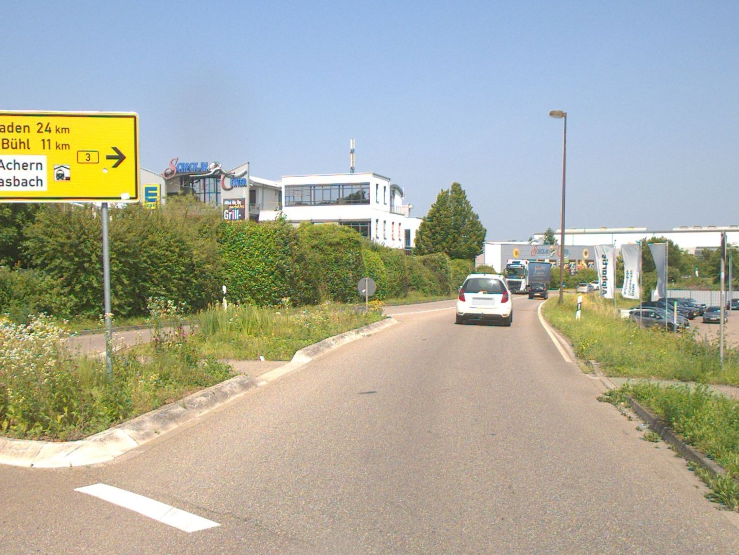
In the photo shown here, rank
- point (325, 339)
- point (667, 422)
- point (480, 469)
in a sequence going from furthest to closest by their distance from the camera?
point (325, 339) → point (667, 422) → point (480, 469)

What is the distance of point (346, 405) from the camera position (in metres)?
9.77

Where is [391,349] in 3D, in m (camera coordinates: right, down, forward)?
(0.43, 1.37, 16.53)

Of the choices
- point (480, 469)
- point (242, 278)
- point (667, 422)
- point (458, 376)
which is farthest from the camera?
point (242, 278)

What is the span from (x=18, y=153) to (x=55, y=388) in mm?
3583

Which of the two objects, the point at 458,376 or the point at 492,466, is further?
the point at 458,376

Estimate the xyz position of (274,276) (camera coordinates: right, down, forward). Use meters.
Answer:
(-3.98, -0.06, 34.67)

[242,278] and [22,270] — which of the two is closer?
[22,270]

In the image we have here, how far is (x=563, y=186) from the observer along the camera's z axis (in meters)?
35.6

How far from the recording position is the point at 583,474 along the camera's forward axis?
6.56 metres

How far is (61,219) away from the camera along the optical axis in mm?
24059

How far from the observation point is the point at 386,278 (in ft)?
163

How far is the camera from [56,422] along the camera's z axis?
7.74m

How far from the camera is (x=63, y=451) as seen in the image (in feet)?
23.3

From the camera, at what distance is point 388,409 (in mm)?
9579

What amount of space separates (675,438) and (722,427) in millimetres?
986

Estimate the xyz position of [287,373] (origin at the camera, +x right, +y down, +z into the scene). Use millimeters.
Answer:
(-1257, 1395, 12688)

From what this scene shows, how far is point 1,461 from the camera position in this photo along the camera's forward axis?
694 cm

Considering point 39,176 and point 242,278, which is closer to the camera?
point 39,176

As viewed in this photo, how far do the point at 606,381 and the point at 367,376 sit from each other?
3532 millimetres

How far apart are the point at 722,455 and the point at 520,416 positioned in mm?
2684

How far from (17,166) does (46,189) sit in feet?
1.46

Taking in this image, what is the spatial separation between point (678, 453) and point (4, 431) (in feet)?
20.1
